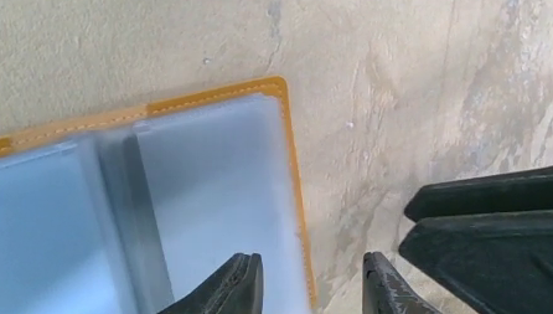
Of the spot at column 114, row 4 and the spot at column 496, row 281, the one nearer the lens is the spot at column 496, row 281.
Ranking the spot at column 413, row 8 and the spot at column 88, row 60 by depth, the farther comes out as the spot at column 413, row 8.
The spot at column 239, row 3 and the spot at column 413, row 8 sit about 10.3 cm from each other.
Between the spot at column 371, row 214 and the spot at column 239, row 3, the one that comes first in depth is the spot at column 239, row 3.
Measured from the camera, the spot at column 182, row 282 is 19.1 cm away.
